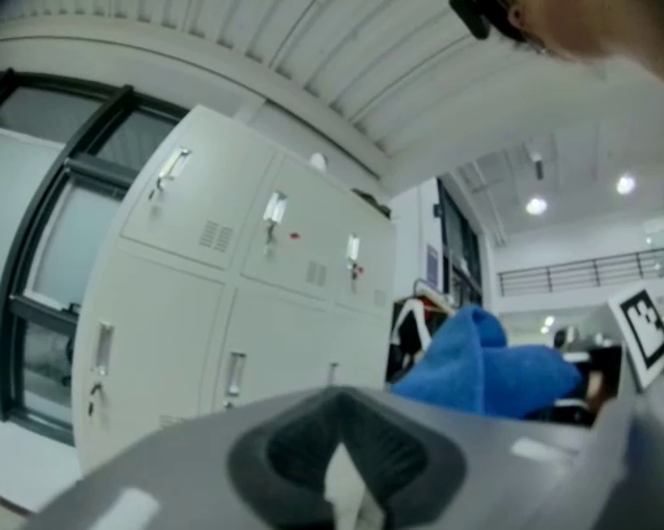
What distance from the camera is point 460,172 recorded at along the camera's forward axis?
367.9 cm

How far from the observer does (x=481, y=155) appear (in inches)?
46.10

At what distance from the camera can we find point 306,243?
58.8 cm

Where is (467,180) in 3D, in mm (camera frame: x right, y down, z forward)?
(2988, -1966, 3788)

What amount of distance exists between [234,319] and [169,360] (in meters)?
0.172

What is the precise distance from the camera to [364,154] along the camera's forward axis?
153.5cm

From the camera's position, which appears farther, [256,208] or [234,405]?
[256,208]

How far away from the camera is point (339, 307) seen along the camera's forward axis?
2.010 feet

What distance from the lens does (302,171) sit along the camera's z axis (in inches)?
25.05

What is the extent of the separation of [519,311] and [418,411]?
21.118 feet

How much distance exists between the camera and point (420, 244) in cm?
201.8

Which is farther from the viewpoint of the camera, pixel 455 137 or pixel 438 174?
pixel 438 174

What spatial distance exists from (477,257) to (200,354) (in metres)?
6.033

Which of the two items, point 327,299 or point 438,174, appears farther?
point 438,174

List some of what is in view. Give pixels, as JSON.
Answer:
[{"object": "cloth", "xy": [493, 366]}]

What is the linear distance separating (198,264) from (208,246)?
5.0 cm

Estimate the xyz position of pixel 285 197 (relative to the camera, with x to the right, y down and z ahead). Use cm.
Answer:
(-13.8, -20.3, 57.6)

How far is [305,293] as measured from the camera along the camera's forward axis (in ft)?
1.806
